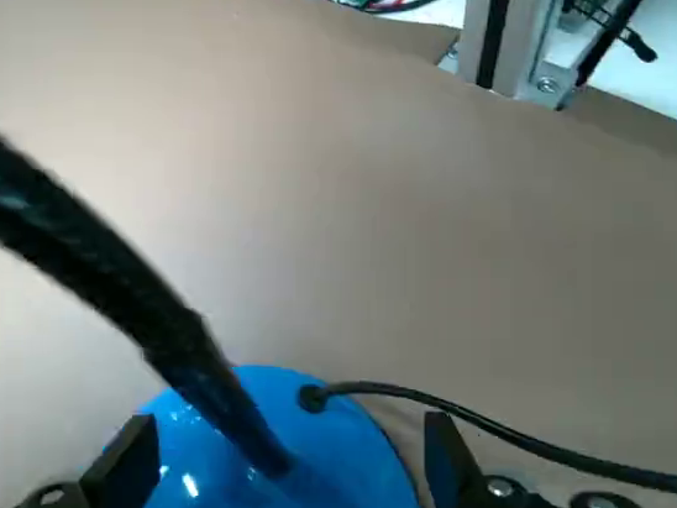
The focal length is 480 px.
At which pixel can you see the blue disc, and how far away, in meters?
(345, 483), 0.165 meters

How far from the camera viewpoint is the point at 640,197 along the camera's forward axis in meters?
0.235

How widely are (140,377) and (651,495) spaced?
20.9cm

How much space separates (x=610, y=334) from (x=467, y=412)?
71 mm

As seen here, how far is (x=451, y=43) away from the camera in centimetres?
29.7

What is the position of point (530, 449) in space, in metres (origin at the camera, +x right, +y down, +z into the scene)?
(0.063, 0.064, 0.159)

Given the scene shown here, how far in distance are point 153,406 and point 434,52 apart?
25.4cm

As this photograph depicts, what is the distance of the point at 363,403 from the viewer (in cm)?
20.1

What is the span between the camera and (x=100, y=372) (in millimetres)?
218

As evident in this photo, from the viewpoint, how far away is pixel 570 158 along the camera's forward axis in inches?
9.84

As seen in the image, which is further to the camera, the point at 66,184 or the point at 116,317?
the point at 66,184

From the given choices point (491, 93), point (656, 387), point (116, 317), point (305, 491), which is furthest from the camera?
point (491, 93)

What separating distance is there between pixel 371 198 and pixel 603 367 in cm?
13.0

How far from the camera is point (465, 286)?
22.2 cm

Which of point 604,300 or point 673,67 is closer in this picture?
point 604,300

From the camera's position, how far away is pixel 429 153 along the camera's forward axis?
0.261 m

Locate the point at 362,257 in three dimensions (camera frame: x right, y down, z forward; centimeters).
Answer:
(1.2, 0.2, 23.5)

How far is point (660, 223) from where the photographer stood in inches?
8.95
